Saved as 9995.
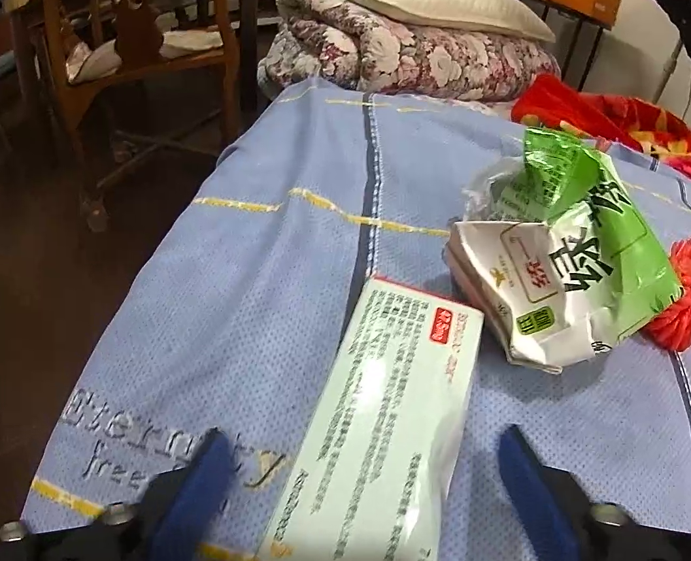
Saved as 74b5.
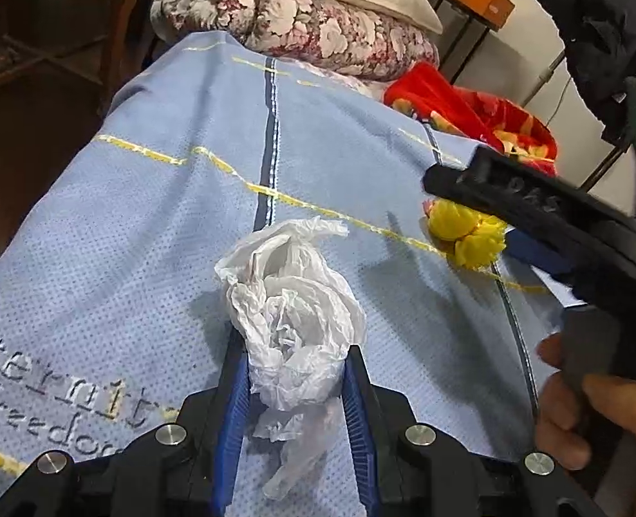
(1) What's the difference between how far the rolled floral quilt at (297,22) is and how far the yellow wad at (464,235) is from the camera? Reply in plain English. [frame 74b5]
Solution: Just about 52 cm.
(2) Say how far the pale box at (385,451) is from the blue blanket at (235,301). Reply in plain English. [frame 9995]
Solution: Estimated: 9 cm.
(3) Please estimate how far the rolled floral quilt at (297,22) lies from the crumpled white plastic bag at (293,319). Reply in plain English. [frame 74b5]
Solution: Somewhere around 82 cm.
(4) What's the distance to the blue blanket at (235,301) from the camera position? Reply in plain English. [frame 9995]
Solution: It's about 16 cm away.
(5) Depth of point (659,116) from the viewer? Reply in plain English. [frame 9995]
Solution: About 70 cm from the camera.
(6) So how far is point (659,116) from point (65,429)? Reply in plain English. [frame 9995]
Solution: 114 cm or so.
